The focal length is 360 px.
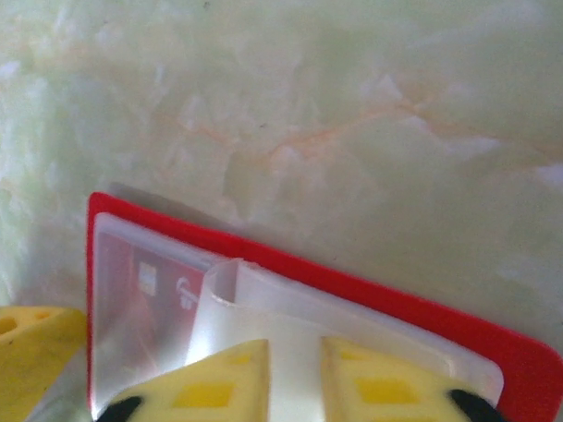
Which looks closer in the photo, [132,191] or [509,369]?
[509,369]

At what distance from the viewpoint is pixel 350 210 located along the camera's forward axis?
96 millimetres

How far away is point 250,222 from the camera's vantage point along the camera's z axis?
113 mm

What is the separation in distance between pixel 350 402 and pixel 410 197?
1.93 inches

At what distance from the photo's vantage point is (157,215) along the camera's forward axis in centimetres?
12.6

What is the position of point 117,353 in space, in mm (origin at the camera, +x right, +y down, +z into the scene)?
(-64, 56, 141)

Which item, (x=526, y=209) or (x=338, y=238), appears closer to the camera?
(x=526, y=209)

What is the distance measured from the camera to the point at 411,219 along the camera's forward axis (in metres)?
0.088

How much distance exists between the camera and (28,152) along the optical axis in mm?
179

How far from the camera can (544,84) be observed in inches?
2.81

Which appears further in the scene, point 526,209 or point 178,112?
point 178,112

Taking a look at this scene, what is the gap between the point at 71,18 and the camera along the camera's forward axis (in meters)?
0.149

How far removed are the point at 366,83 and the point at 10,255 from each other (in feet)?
0.697

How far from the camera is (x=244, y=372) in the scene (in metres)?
0.072

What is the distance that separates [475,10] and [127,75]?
0.116 meters

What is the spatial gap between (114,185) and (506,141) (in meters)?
0.136

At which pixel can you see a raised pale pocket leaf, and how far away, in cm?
[267,306], 10.3 cm

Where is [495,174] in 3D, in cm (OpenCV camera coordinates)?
(4.7, -0.8, 7.8)
